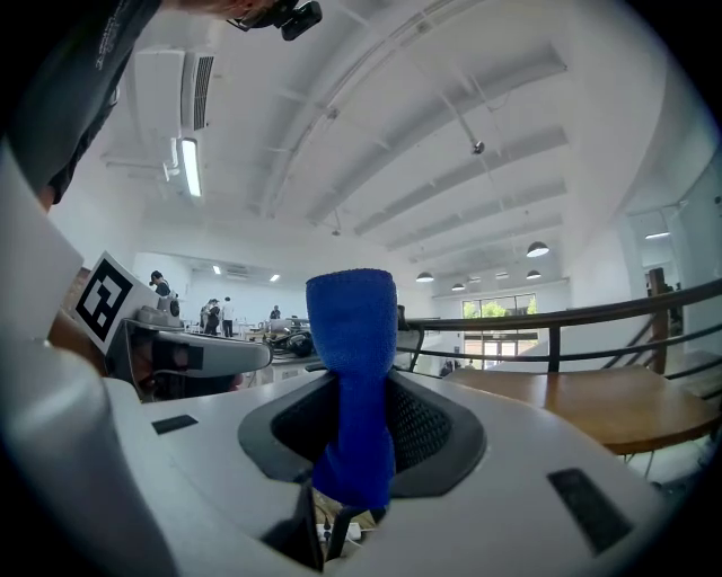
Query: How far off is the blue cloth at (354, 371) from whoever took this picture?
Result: I'd estimate 0.089 metres.
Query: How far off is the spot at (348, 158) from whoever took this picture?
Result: I'd estimate 2.452 metres.
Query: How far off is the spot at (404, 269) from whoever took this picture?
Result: I'd estimate 6.226 metres.
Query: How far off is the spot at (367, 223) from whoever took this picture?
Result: I'd estimate 4.600 metres.
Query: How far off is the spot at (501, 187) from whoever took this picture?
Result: I'd estimate 2.697 metres.
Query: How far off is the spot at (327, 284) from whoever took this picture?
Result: I'd estimate 0.097 metres.
